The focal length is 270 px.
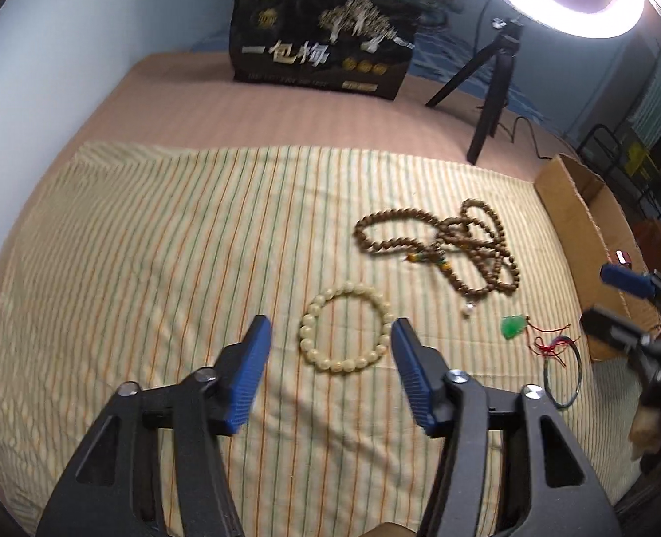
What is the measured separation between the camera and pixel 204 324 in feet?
0.507

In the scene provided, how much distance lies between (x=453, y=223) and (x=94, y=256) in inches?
11.82

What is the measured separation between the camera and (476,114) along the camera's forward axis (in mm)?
364

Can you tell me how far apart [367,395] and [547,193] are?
326 millimetres

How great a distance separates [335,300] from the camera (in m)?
0.177

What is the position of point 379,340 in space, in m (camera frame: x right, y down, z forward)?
(0.031, 0.046, 0.168)

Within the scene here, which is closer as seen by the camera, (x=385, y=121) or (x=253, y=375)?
(x=253, y=375)

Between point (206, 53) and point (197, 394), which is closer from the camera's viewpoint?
point (197, 394)

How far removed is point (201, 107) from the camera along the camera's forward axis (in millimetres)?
256

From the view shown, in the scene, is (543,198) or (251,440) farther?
(543,198)

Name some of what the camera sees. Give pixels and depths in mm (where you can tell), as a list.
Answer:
- green pendant (514, 326): 184 mm
- long brown bead necklace (452, 248)
- cardboard box (594, 257)
- dark blue bangle (563, 377)
- striped cloth (149, 248): 167 mm
- pale bead bracelet (345, 327)

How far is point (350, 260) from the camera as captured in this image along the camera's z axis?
0.192 meters

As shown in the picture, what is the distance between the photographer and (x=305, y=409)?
14.2cm

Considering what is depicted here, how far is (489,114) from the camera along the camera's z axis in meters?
0.253

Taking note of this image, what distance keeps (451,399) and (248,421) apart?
0.380 ft

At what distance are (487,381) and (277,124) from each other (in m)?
0.303

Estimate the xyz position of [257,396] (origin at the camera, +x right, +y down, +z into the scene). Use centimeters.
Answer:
(-4.1, 7.4, 14.2)

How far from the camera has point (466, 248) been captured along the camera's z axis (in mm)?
213
